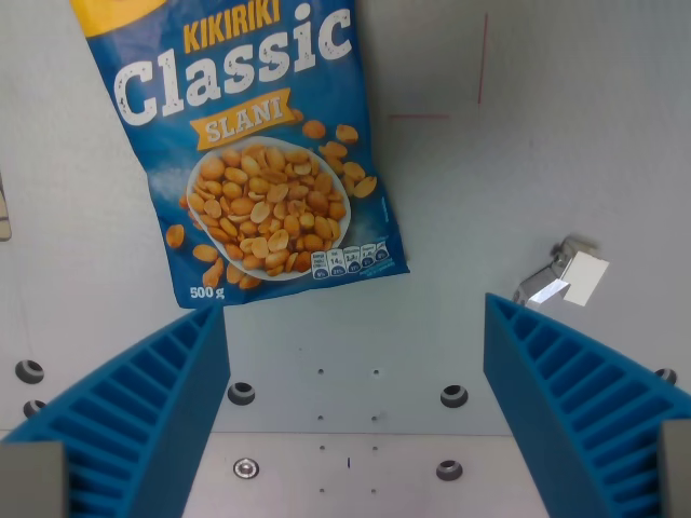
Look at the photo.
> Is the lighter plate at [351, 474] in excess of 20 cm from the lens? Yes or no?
yes
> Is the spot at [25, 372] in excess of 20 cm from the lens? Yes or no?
yes
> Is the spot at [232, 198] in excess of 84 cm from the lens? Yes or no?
no
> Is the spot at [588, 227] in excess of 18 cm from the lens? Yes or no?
yes
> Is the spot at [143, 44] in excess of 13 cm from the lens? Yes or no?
yes
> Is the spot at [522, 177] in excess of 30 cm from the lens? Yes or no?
yes
